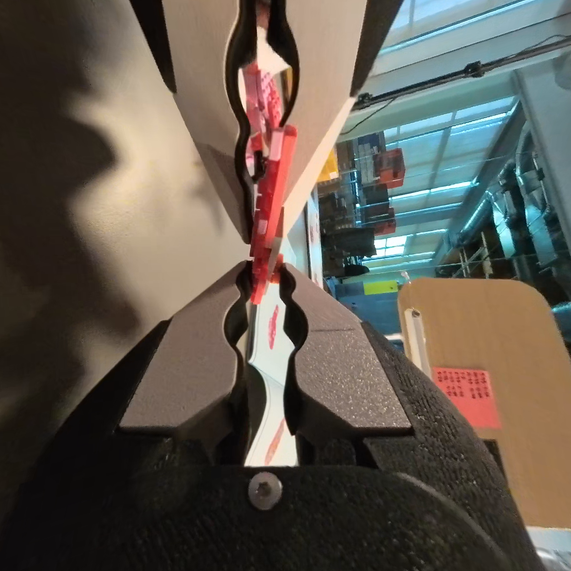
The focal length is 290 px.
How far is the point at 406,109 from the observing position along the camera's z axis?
3.388 metres

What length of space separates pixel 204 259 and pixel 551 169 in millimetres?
3567

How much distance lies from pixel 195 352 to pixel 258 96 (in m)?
0.174

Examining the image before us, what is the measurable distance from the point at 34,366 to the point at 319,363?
8.6 centimetres

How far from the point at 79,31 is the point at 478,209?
606.9 centimetres

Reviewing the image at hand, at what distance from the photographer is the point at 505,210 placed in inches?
162.92

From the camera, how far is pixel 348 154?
3.793 meters

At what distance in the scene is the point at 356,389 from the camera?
7.3 centimetres

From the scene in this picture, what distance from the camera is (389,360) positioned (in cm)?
8.2

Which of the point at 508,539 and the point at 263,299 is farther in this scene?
the point at 263,299

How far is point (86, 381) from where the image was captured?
0.320ft

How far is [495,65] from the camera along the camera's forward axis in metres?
0.859

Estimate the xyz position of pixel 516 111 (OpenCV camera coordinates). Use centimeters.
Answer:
(288.5, -220.0, 389.1)

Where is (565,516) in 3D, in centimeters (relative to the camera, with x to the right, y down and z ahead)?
(34.0, 28.4, 37.1)

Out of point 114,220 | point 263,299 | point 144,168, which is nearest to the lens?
point 114,220

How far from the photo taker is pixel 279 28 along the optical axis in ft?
0.326

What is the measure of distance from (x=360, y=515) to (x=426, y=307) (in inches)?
19.47

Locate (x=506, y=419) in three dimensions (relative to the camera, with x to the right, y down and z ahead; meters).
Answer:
(0.304, 0.187, 0.419)

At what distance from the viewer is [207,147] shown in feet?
0.358

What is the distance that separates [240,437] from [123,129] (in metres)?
0.183

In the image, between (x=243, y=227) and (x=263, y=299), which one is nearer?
(x=243, y=227)

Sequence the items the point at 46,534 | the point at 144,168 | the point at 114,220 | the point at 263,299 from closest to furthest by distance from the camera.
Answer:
the point at 46,534 → the point at 114,220 → the point at 144,168 → the point at 263,299
